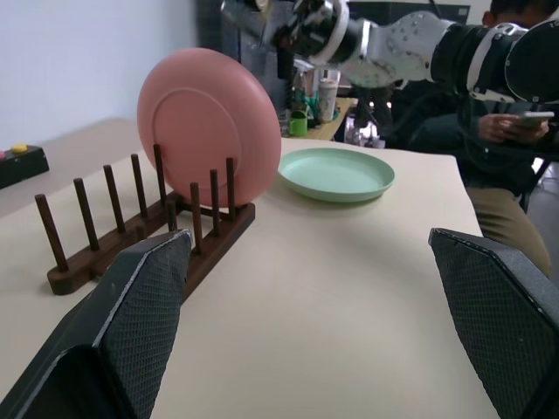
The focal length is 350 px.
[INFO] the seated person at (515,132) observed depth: 86 centimeters
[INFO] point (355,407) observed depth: 23 centimeters
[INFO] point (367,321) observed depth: 29 centimeters
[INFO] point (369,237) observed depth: 41 centimeters
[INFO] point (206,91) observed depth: 34 centimeters
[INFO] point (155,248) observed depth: 8 centimeters
